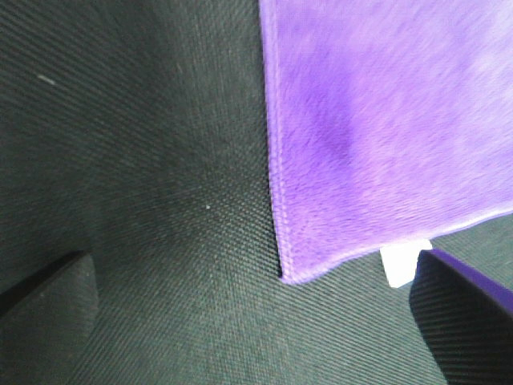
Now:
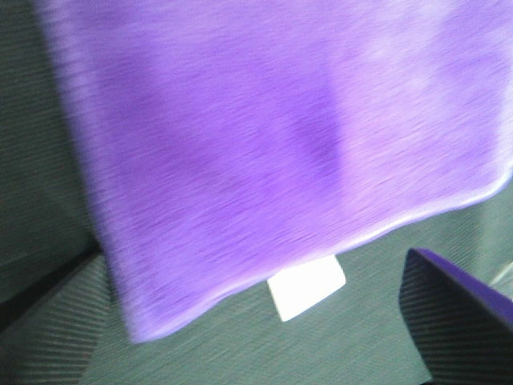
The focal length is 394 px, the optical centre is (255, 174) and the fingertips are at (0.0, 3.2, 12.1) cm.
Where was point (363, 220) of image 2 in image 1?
[461, 209]
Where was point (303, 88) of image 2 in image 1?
[424, 90]
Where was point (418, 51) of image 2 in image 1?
out of view
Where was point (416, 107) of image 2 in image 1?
[509, 115]
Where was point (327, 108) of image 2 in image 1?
[440, 109]
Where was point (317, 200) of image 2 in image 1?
[426, 187]
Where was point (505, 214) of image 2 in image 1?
out of view
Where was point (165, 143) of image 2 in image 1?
[322, 126]
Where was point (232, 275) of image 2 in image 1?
[355, 241]
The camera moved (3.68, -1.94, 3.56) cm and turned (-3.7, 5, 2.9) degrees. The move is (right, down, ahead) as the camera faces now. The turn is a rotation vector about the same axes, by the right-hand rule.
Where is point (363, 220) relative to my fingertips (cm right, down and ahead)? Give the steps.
In image 1: (461, 209)
Lens distortion: small
Corrected for the turn = (461, 209) rotated by (3.7, -5, -2.9) degrees = (419, 173)
Parallax in x = 419 - 363 = 56 px
Pixels from centre = 419 - 255 = 164 px
Depth = (focal length × move right - pixels from centre × move ahead) / parallax = (394 × 3.68 - 164 × 3.56) / 56 = (1449.92 - 583.84) / 56 = 866.08 / 56 = 15.5 cm
Right of the camera = (x - centre x) × depth / focal length = (363 - 255) × 15.5 / 394 = 4.2 cm
Down from the camera = (y - centre y) × depth / focal length = (220 - 174) × 15.5 / 394 = 1.8 cm
Offset = (right, down, depth) - fingertips = (4.2, 1.8, 15.5) - (0.0, 3.2, 12.1) = (4.2, -1.4, 3.4) cm
If I closed now, would that point be between the fingertips? no
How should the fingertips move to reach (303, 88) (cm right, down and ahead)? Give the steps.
In image 1: (424, 90)
Lens distortion: small
Corrected for the turn = (424, 90) rotated by (3.7, -5, -2.9) degrees = (382, 59)
Parallax in x = 382 - 303 = 79 px
Pixels from centre = 382 - 255 = 127 px
Depth = (focal length × move right - pixels from centre × move ahead) / parallax = (394 × 3.68 - 127 × 3.56) / 79 = (1449.92 - 452.12) / 79 = 997.8 / 79 = 12.6 cm
Right of the camera = (x - centre x) × depth / focal length = (303 - 255) × 12.6 / 394 = 1.5 cm
Down from the camera = (y - centre y) × depth / focal length = (88 - 174) × 12.6 / 394 = -2.8 cm
Offset = (right, down, depth) - fingertips = (1.5, -2.8, 12.6) - (0.0, 3.2, 12.1) = (1.5, -6.0, 0.5) cm
If I closed now, would that point be between the fingertips? no
